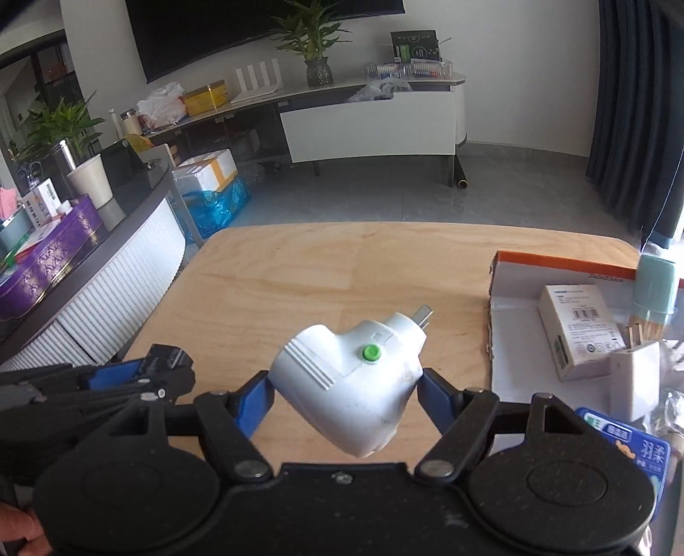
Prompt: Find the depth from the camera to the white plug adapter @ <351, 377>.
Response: Looks like 11.3 centimetres.

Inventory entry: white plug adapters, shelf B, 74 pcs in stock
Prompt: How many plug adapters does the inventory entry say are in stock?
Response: 74 pcs

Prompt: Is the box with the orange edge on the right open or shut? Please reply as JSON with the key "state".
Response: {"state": "open"}

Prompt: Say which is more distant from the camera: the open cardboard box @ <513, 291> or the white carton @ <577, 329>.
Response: The open cardboard box is deeper.

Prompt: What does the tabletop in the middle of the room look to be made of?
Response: Light-coloured wood

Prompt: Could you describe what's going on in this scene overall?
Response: A black gripper with blue pads is holding a white plug-like device with a green button above a wooden table. An open box of small items sits on the right of the table. Behind it is a living room with a long white TV cabinet, potted plants and a dark curtain.

